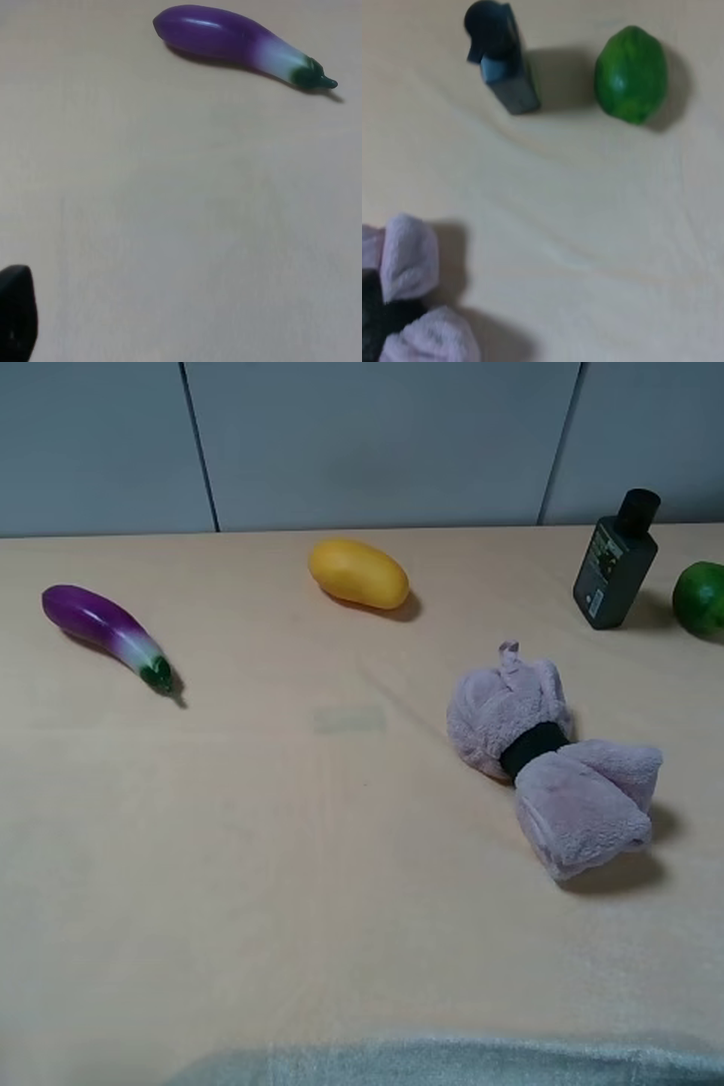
Query: From this vantage point, how far off is the purple eggplant near (240, 43)? Use millimetres.
Result: The depth is 415 mm.
Query: I need to line up with the purple eggplant near (240, 43). How far sideways? Use millimetres.
Result: 47 mm right or so.
